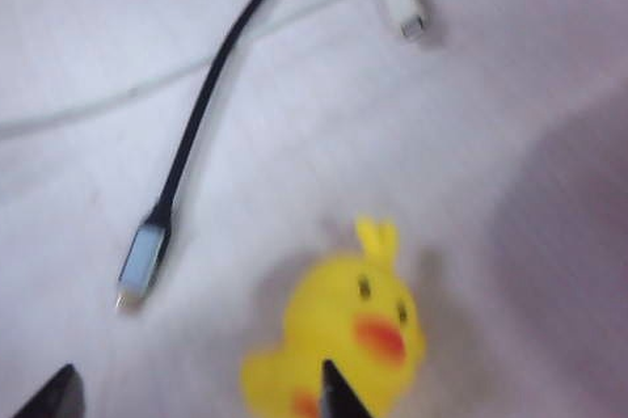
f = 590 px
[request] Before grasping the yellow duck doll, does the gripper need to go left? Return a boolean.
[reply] False
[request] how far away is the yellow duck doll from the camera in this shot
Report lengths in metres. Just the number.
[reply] 0.147
